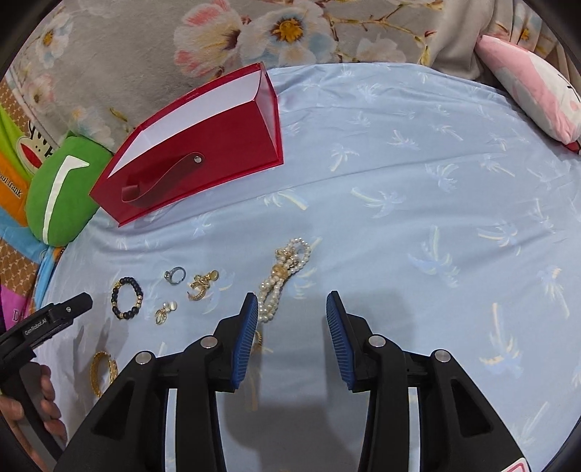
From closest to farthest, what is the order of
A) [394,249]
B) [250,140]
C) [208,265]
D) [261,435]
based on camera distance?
[261,435], [394,249], [208,265], [250,140]

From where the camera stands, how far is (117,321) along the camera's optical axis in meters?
0.190

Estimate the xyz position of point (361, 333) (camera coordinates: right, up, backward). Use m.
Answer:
(0.028, -0.037, -0.084)

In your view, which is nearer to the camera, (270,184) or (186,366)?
(186,366)

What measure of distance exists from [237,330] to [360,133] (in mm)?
288

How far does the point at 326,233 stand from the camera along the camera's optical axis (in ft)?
0.607

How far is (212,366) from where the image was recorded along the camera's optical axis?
65 millimetres

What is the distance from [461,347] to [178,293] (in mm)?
233

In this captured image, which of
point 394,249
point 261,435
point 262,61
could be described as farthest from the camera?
point 262,61

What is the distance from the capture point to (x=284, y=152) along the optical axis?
0.940ft

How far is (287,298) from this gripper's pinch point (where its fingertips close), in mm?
31

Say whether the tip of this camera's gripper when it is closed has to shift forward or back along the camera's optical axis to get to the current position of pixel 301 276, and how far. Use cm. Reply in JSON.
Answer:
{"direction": "forward", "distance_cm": 3.9}

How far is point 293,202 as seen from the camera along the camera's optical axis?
0.218 metres

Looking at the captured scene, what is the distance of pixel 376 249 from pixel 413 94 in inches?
14.04

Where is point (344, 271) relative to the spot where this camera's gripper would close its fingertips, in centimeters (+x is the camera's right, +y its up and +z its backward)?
(3.7, 1.7, -3.1)

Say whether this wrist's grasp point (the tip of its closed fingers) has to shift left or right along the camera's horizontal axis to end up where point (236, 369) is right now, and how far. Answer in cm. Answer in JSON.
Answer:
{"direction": "left", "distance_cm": 2.0}

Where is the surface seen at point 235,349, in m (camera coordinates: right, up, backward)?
(-0.021, -0.038, -0.074)

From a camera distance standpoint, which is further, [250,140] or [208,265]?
[250,140]

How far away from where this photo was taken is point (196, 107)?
0.391 meters

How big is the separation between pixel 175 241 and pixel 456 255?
27.9 centimetres

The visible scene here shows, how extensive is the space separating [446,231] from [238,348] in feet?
0.565

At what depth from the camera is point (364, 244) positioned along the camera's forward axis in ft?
0.555

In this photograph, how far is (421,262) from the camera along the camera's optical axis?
145 millimetres

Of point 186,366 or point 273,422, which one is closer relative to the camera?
point 186,366

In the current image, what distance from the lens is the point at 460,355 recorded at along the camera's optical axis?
3.87 inches

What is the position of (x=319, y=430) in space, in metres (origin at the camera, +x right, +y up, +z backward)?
(0.016, -0.110, -0.098)

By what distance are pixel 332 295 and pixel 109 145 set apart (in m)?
0.726
